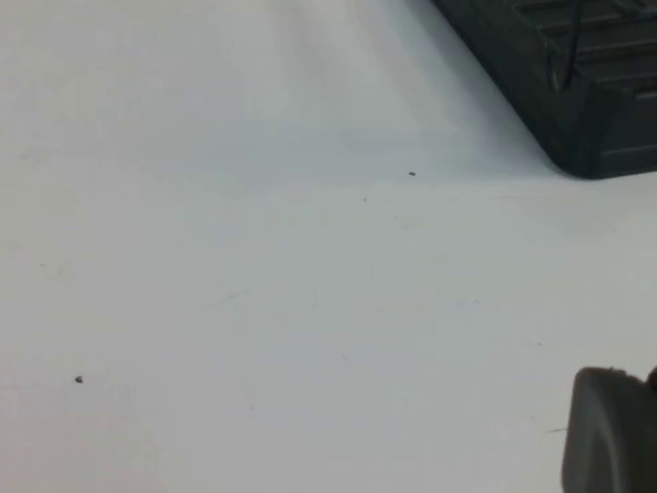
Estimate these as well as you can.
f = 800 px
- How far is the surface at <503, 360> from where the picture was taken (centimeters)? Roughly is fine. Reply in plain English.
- The camera depth at the surface at <503, 360> is 29 cm.
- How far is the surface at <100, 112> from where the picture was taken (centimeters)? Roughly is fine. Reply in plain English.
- The camera depth at the surface at <100, 112> is 43 cm.
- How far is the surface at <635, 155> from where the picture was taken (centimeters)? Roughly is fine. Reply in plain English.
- The camera depth at the surface at <635, 155> is 37 cm.
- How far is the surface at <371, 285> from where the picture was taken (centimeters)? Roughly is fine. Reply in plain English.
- The camera depth at the surface at <371, 285> is 33 cm.
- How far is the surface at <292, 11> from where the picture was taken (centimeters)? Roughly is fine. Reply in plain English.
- The camera depth at the surface at <292, 11> is 52 cm.
